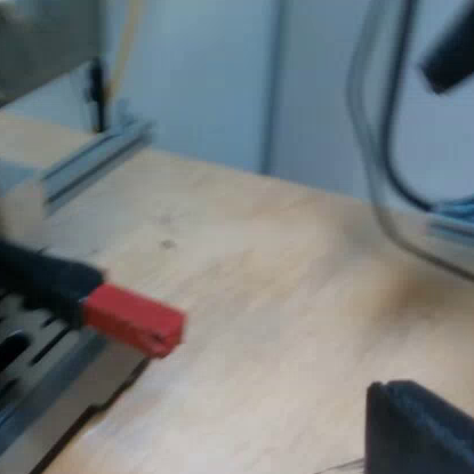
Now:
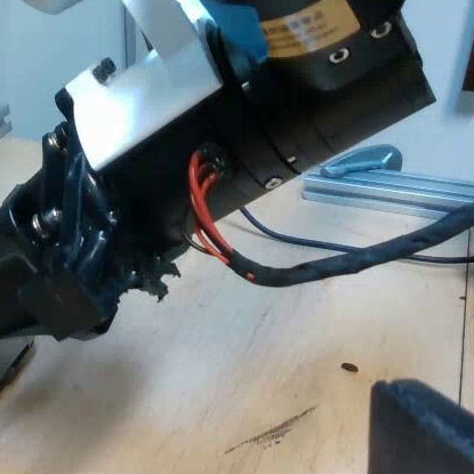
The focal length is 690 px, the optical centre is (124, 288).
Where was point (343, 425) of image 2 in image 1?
hidden
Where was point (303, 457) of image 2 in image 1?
out of view
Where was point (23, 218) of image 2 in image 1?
moved
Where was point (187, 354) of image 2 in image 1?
[289, 380]
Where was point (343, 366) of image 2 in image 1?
hidden
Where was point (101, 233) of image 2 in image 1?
moved
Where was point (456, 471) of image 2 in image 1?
on the gripper
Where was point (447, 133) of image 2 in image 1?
out of view
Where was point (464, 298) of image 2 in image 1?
out of view
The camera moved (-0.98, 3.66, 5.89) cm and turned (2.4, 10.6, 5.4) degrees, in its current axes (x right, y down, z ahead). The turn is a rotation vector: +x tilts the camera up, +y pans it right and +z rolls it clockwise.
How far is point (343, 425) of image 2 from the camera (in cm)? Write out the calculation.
Match in image 1: hidden, so can't triangulate
Estimated depth ≈ 39.2 cm
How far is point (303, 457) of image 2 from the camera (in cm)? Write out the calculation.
Match in image 1: out of view, so can't triangulate
Estimated depth ≈ 37.4 cm
